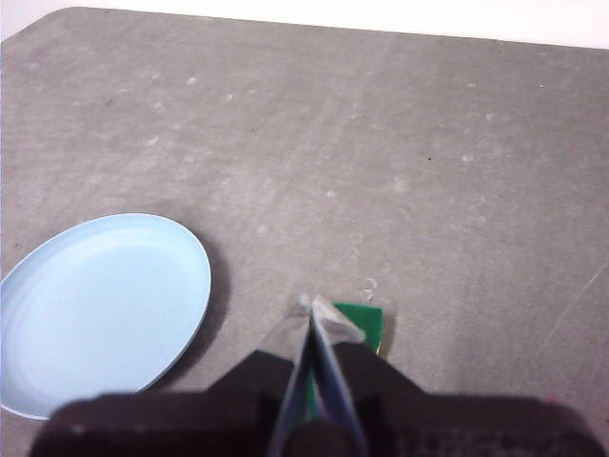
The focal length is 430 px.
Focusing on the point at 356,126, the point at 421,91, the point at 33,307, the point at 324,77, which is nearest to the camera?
the point at 33,307

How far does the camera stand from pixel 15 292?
0.39 meters

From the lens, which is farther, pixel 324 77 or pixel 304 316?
pixel 324 77

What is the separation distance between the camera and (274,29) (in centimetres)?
73.9

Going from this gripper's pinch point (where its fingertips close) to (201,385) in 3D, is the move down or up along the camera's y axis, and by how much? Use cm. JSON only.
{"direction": "down", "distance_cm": 10.0}

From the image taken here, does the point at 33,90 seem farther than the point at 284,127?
Yes

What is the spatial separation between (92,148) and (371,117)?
36.3 centimetres

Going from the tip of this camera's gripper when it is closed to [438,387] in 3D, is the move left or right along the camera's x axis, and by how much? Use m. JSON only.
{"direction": "right", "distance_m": 0.095}

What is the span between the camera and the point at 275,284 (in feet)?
1.31

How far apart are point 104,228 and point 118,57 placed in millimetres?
419

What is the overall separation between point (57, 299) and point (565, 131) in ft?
1.85

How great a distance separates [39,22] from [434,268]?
0.92m

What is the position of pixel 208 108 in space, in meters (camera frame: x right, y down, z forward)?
(-0.144, -0.166, 0.598)

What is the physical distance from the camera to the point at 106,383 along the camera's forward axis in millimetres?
341

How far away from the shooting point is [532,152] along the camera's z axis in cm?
48.1

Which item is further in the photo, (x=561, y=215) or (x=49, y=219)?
(x=49, y=219)

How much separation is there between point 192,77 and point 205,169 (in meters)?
0.22

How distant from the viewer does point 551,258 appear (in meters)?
0.39

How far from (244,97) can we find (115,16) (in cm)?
42.8

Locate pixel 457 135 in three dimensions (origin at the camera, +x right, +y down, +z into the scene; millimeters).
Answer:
(173, -109, 513)

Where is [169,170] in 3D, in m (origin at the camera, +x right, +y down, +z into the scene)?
(-0.171, -0.068, 0.517)

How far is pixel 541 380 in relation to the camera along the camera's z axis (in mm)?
322

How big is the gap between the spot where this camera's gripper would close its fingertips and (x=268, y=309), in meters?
0.26

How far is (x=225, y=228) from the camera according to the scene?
0.45 meters

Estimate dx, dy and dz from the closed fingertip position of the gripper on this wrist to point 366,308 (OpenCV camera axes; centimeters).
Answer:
(4.0, 3.4, 17.8)

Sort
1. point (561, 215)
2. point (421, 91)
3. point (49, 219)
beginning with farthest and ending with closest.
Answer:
point (421, 91), point (49, 219), point (561, 215)

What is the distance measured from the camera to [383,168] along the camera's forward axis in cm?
48.8
